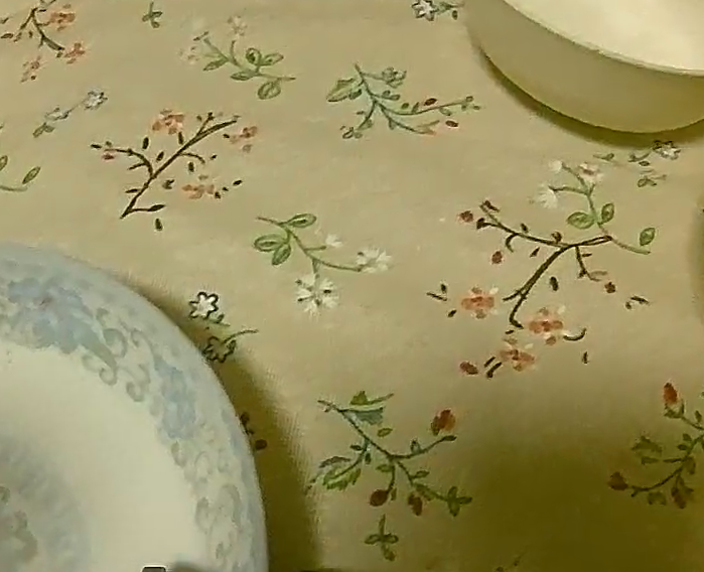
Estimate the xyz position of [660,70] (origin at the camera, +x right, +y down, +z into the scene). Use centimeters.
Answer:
(9.1, -6.5, 19.9)

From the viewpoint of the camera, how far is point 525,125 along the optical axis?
24.8 centimetres

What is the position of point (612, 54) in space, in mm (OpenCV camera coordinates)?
(76, -68, 200)

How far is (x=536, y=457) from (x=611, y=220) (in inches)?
3.31

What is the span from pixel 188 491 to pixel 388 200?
4.48 inches

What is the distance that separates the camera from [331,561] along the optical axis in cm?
17.0

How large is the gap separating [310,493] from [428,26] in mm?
184

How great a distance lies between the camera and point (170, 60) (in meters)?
0.267

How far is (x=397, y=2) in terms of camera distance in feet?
0.935

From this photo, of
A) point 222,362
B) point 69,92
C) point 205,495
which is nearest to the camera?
point 205,495

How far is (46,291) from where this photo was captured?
0.172 meters

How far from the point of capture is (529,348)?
0.202m

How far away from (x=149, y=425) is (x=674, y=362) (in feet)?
0.473

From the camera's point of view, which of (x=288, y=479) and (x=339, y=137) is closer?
(x=288, y=479)

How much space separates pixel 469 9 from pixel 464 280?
91 millimetres

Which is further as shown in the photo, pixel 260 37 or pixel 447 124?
pixel 260 37

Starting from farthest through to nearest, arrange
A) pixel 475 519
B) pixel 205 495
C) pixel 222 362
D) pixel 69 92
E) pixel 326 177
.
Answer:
pixel 69 92
pixel 326 177
pixel 222 362
pixel 475 519
pixel 205 495

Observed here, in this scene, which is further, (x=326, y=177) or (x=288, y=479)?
(x=326, y=177)

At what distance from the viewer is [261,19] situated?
0.279 m

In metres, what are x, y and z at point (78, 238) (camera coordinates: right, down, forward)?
(-0.085, -0.017, 0.223)

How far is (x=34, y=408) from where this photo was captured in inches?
6.59

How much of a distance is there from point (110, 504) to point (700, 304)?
0.175 m

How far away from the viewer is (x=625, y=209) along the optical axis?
8.99 inches
